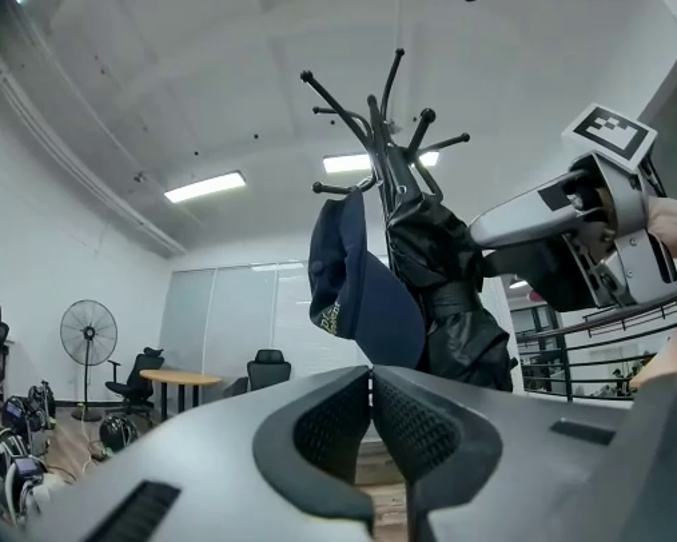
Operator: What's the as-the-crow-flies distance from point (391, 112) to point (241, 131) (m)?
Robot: 2.102 meters.
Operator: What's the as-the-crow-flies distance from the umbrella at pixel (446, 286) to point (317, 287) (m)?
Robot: 0.152 meters.
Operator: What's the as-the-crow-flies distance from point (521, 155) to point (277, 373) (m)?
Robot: 4.635 meters.
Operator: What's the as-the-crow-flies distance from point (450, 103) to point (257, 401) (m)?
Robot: 3.298 meters.
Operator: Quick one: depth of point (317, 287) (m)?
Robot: 0.254 meters.
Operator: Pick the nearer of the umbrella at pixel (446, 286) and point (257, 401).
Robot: Point (257, 401).
